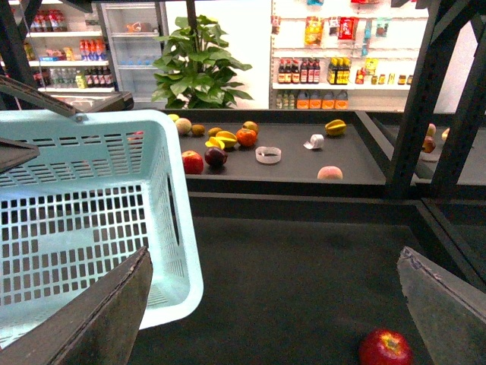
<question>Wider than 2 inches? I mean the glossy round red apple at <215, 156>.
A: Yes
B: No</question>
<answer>A: Yes</answer>
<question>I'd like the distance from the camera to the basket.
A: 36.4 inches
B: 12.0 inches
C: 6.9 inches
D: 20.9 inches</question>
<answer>D: 20.9 inches</answer>
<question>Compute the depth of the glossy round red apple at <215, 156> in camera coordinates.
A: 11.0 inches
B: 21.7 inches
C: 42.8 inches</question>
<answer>C: 42.8 inches</answer>
